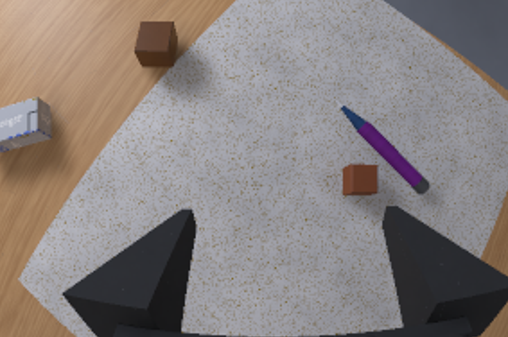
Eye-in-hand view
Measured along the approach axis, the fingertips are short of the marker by 15.1 cm.
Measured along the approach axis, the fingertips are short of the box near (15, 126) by 11.3 cm.
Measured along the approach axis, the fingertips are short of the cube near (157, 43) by 17.5 cm.
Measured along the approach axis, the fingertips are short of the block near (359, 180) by 12.2 cm.
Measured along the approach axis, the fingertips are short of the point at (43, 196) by 9.6 cm.
